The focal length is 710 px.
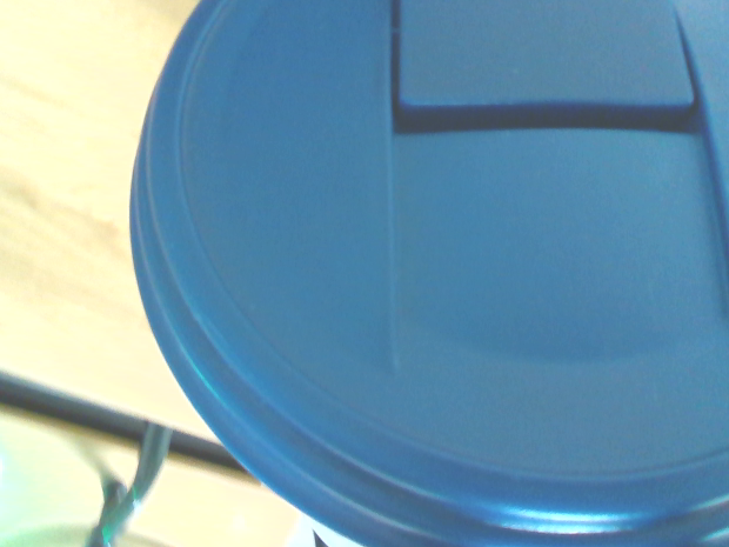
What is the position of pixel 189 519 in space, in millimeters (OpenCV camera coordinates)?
(-158, 223, 655)

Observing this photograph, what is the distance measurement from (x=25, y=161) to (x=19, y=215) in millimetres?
29

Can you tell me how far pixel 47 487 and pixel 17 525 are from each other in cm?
5.2

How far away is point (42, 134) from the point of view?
36.5 cm

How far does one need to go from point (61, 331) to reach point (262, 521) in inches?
13.35

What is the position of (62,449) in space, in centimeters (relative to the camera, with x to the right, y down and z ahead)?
(-25.6, 15.0, 61.4)

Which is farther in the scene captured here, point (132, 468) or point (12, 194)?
point (132, 468)

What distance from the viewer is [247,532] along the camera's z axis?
26.48 inches

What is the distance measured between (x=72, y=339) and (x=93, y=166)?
10.0 centimetres

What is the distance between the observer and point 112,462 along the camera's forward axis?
0.629m

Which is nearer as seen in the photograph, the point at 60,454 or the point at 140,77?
the point at 140,77

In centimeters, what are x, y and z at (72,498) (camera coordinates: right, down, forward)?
(-25.8, 19.9, 64.0)

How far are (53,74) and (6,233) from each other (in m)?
0.087

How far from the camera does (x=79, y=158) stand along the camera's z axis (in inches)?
14.64

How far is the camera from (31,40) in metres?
0.349

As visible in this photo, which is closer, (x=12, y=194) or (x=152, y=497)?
(x=12, y=194)

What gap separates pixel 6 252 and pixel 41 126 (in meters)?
0.070

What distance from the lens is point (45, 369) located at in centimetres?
40.7

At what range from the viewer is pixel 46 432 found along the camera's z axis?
1.977 ft

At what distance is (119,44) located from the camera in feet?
1.169

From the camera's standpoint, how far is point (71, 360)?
409mm
